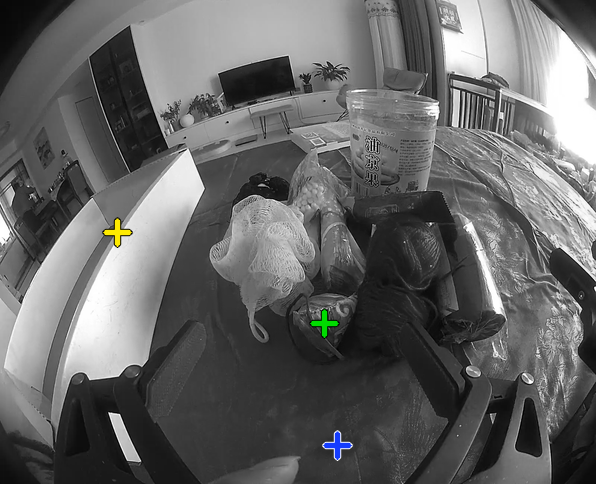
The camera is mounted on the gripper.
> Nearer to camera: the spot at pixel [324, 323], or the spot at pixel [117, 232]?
The spot at pixel [324, 323].
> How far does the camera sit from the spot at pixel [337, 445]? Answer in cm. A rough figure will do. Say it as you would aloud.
Thirteen centimetres.
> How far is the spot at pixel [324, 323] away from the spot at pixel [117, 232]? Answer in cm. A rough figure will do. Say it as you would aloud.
Twenty-four centimetres.
